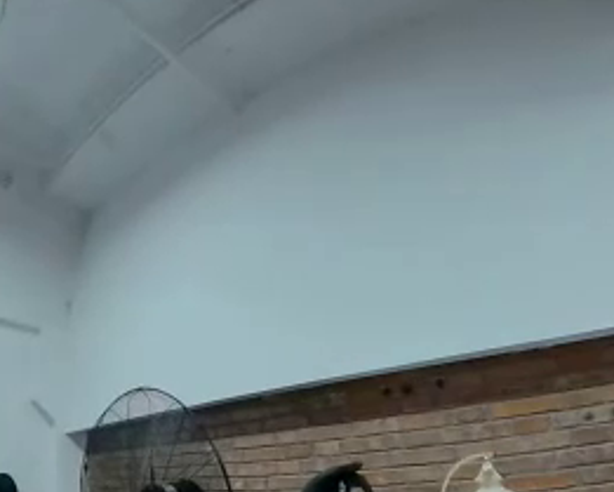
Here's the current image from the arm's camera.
How far away does the point at (363,102) sit from the point where this was shot?
[a] 1.01 m
[b] 1.62 m
[c] 2.60 m
[d] 4.17 m
=> [b] 1.62 m
Please report the distance between the lens and the point at (259,180).
[a] 1.79 m
[b] 6.63 m
[c] 3.44 m
[d] 12.78 m
=> [a] 1.79 m
Which is farther out, the point at (349,224) or the point at (198,335)?
[a] the point at (349,224)
[b] the point at (198,335)
=> [b] the point at (198,335)
what depth is the point at (182,455) at
[a] 0.96 m
[b] 1.50 m
[c] 0.61 m
[d] 2.36 m
=> [b] 1.50 m
